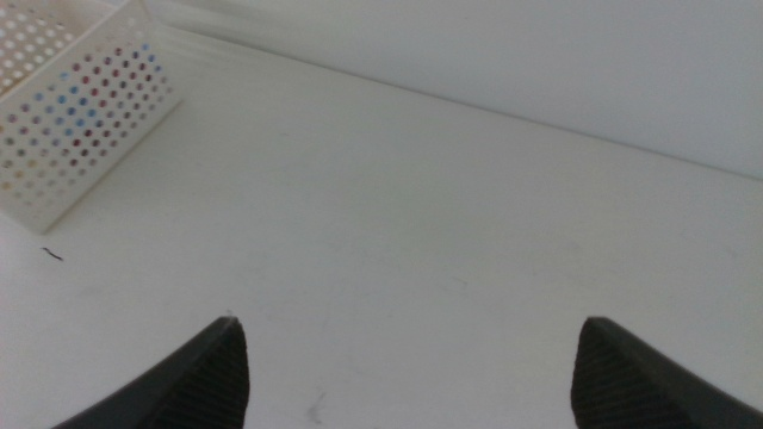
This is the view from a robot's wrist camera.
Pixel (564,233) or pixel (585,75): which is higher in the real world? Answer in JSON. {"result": "pixel (585,75)"}
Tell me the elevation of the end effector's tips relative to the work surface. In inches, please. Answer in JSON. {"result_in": 12.7}
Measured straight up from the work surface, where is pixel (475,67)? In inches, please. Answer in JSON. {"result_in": 1.5}
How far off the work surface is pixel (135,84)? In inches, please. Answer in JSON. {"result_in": 2.9}
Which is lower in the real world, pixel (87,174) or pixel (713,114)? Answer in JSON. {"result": "pixel (87,174)"}
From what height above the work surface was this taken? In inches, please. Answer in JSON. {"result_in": 17.2}
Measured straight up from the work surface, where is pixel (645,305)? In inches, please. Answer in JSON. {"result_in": 0.0}
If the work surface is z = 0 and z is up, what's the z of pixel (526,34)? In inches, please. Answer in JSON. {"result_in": 3.8}
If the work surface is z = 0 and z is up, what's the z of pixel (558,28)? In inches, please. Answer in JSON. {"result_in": 4.4}
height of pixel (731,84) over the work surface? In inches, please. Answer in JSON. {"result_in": 3.7}
